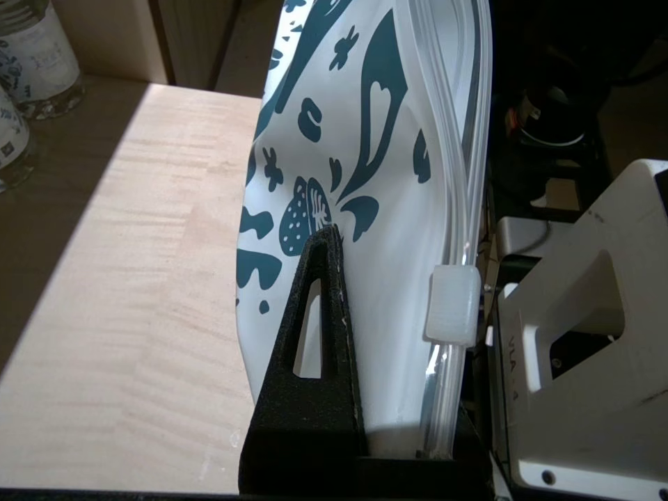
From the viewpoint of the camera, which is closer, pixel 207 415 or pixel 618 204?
pixel 207 415

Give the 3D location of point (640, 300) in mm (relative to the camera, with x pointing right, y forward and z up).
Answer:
(175, 268, -29)

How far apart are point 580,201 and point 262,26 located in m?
1.572

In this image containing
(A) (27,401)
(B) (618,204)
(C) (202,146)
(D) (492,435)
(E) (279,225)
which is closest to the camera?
(E) (279,225)

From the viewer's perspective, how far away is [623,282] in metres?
0.285

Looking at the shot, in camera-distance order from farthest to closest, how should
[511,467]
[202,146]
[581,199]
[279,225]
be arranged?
[581,199]
[511,467]
[202,146]
[279,225]

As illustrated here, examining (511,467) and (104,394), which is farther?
(511,467)

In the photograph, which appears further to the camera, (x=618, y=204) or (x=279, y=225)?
(x=618, y=204)

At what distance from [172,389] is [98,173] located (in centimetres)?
18.7

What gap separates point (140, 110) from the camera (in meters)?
0.383

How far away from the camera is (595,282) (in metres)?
0.343

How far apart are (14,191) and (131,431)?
21.1 cm

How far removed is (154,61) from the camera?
38.4 cm

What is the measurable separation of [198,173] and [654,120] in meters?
1.871

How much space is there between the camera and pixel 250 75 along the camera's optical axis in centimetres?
161.7

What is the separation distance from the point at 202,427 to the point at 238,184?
182 millimetres

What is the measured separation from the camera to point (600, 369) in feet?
0.981

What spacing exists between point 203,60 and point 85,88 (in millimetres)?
1111

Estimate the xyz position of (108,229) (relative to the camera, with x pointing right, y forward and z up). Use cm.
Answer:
(-16.4, 31.7, 1.5)

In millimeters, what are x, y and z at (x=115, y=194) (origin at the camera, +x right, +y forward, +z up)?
(-167, 334, 43)

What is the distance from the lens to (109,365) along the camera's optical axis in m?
0.267

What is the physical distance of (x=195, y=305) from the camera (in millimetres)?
294

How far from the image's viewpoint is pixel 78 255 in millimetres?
304
